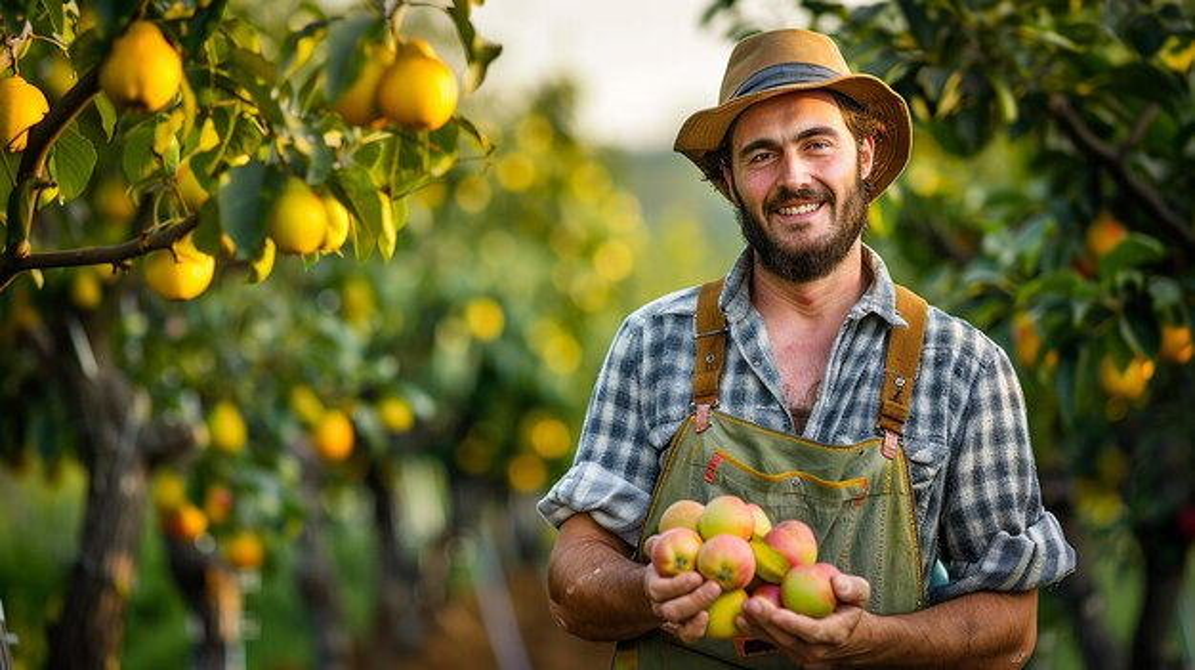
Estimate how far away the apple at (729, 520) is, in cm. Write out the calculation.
Edge pixels: (697, 524), (754, 524)
Real size ~ 6.0 cm
Size in the image = 754 - 697 = 57 px
Focal length ~ 2790 px
Depth = focal length * real size / size in the image = 2790 * 6.0 / 57 = 293.7 cm
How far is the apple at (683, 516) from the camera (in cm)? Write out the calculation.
Edge pixels: (660, 518), (703, 514)
Real size ~ 4.6 cm
Size in the image = sqrt((703 - 660)**2 + (518 - 514)**2) = 43 px
Depth = focal length * real size / size in the image = 2790 * 4.6 / 43 = 298.5 cm
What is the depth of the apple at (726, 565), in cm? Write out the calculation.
Edge pixels: (696, 562), (755, 562)
Real size ~ 6.2 cm
Size in the image = 755 - 696 = 59 px
Depth = focal length * real size / size in the image = 2790 * 6.2 / 59 = 293.2 cm
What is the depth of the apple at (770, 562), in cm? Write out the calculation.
Edge pixels: (763, 539), (763, 582)
Real size ~ 4.5 cm
Size in the image = 582 - 539 = 43 px
Depth = focal length * real size / size in the image = 2790 * 4.5 / 43 = 292.0 cm
